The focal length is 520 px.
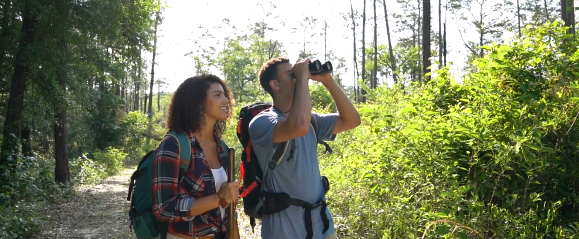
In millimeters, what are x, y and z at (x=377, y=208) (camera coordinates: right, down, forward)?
(847, 858, 5004)

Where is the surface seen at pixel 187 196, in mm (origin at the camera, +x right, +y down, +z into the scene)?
(-494, 373, 2500)

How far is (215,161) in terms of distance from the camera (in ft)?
8.86

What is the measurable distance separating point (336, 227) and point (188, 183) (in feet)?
11.6

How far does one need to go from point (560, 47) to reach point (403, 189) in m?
1.86

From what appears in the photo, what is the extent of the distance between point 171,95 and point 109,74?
14300 mm

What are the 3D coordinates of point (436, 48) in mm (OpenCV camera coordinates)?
(12069, -5862, 42594)

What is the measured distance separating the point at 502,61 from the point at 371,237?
206 cm

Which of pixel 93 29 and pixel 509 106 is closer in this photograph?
pixel 509 106

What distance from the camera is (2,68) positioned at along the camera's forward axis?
1186cm

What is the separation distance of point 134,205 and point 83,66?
11319 millimetres

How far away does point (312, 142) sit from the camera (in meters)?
2.50

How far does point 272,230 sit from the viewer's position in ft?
7.70

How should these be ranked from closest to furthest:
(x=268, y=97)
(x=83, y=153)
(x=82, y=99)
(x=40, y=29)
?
1. (x=40, y=29)
2. (x=82, y=99)
3. (x=268, y=97)
4. (x=83, y=153)

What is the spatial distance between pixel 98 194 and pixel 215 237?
42.4 ft

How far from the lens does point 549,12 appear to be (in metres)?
37.5

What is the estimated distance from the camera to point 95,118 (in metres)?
28.5

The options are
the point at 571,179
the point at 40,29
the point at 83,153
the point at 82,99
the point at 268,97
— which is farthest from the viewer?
the point at 83,153

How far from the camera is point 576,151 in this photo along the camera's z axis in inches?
149

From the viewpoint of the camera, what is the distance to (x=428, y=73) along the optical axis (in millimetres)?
4945

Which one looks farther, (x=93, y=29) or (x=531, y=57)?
(x=93, y=29)

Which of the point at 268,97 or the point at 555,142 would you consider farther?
the point at 268,97

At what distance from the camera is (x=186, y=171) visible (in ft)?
8.25
